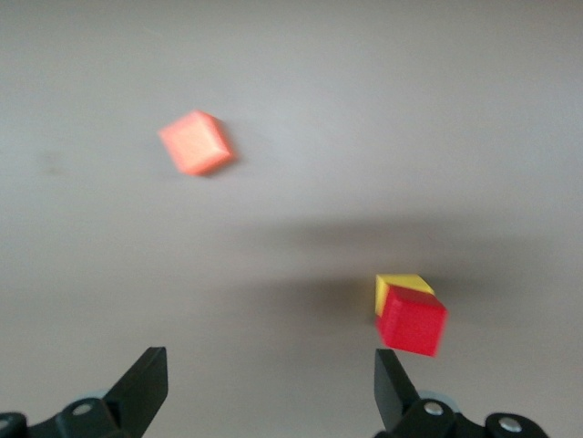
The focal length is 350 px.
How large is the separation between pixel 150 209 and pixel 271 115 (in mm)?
183

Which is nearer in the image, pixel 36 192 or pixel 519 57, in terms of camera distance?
pixel 519 57

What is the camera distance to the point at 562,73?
378 mm

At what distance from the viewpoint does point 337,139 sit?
400 millimetres

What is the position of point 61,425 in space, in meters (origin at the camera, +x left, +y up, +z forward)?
(0.065, -0.056, 0.097)

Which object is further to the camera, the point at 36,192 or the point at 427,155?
the point at 36,192

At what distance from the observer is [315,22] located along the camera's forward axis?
384 millimetres

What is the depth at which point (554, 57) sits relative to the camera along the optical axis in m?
0.376

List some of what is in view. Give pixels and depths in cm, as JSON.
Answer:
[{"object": "red block", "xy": [412, 321], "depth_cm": 31.7}, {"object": "yellow block", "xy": [394, 279], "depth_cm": 40.1}, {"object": "orange-red cube", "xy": [195, 141], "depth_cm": 36.3}]

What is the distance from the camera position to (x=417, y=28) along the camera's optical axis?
379 mm

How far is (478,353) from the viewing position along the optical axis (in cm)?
43.1

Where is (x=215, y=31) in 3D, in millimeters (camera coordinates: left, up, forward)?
(88, 213, 390)

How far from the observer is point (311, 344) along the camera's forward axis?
439 mm

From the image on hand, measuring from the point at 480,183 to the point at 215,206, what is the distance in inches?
12.09

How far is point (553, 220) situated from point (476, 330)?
0.156m

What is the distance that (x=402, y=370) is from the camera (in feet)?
0.425

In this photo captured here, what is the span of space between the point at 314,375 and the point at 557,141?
0.393 metres
